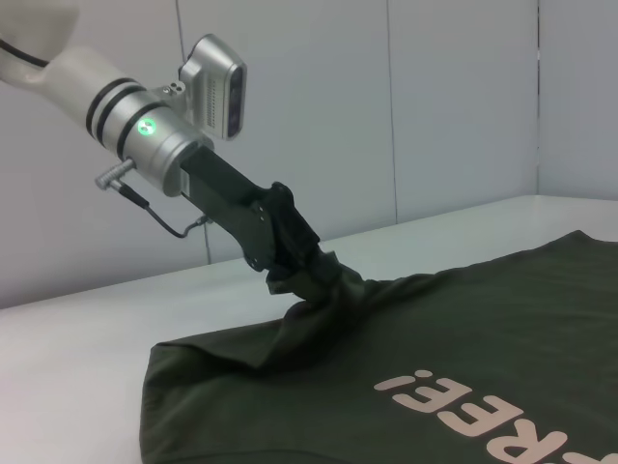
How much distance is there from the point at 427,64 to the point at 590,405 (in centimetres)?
81.2

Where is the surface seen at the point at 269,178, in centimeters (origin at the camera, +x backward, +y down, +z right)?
(-95.8, -9.0, -7.4)

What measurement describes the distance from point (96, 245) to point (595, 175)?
0.93m

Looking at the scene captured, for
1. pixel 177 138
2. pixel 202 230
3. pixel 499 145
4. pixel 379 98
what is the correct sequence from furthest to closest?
pixel 499 145 > pixel 379 98 > pixel 202 230 > pixel 177 138

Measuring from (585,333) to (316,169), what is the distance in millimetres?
573

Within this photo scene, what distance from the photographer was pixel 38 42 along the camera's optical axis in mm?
463

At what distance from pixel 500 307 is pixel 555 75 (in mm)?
791

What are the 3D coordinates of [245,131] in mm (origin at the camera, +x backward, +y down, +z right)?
(-924, -160, -109)

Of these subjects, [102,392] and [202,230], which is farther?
[202,230]

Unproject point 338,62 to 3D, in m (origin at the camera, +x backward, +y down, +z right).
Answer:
(-0.989, -0.288, 0.040)

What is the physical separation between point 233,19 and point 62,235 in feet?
1.32

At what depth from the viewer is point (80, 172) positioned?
0.81 meters

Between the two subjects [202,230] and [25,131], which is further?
[202,230]

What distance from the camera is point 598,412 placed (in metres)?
0.39

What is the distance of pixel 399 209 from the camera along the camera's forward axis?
110.7 centimetres

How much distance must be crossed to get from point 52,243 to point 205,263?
220 millimetres

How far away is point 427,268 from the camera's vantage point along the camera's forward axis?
0.77 meters

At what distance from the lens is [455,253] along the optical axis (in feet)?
2.73

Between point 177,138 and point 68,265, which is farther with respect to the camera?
point 68,265

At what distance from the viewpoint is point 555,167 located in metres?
1.24

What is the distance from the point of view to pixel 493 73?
117.7 cm

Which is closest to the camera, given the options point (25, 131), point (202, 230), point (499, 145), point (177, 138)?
point (177, 138)

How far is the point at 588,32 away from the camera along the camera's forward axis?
1.13m
